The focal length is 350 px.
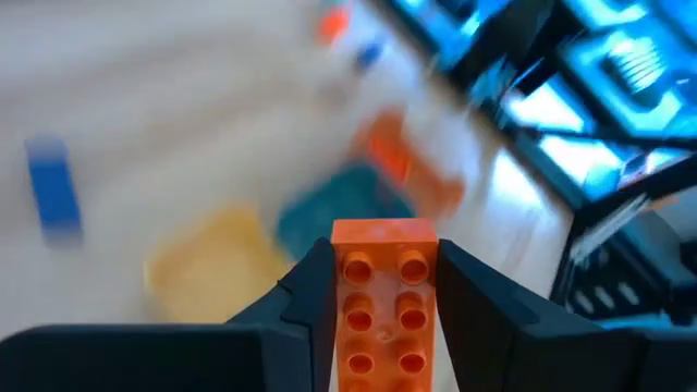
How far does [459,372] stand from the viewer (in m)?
0.08

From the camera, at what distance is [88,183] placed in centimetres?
33.5

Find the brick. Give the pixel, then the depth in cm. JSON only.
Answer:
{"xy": [383, 310], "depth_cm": 10.3}

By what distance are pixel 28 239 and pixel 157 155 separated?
0.450 feet

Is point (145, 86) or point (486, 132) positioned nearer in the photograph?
point (145, 86)

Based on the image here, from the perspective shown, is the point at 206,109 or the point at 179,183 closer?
the point at 179,183

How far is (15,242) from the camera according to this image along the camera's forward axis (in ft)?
0.94

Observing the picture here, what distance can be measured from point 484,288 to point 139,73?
47.9cm

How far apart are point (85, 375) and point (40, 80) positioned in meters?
0.45

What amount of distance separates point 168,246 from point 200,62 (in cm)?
25.1

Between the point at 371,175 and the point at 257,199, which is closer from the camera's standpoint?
the point at 257,199

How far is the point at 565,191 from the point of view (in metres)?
0.75

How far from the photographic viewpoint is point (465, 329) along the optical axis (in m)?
0.08

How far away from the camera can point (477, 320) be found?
0.07m

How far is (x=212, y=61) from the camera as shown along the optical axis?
0.47 m

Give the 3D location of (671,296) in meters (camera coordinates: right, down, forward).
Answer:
(0.627, 0.191, 0.683)

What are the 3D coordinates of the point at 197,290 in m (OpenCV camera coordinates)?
(-0.148, 0.087, 0.335)

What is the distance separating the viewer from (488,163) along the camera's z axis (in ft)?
2.23
